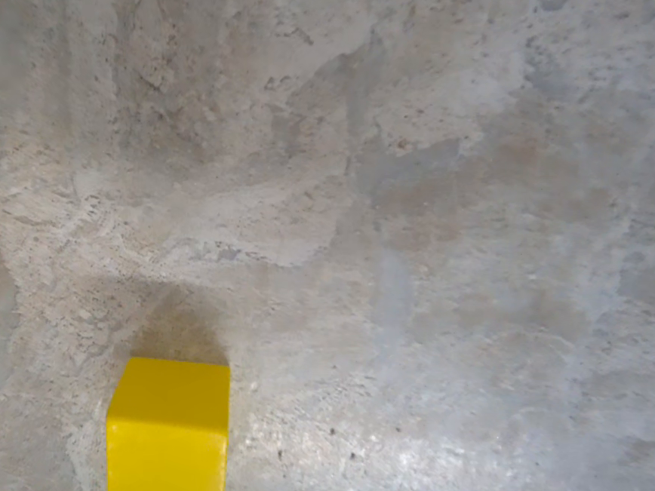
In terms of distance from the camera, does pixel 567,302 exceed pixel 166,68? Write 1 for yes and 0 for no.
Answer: 1
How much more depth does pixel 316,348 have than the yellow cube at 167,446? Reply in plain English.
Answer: Just about 3.3 centimetres.
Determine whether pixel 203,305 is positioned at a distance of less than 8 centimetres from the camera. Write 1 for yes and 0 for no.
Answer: 0
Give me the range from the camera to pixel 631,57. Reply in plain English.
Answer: 14.1 centimetres or so.
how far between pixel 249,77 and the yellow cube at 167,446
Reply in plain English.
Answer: Roughly 8.7 centimetres in a straight line.
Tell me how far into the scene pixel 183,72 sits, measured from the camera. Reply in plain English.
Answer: About 12.3 centimetres from the camera.
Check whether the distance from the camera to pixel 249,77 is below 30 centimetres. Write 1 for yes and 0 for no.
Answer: 1
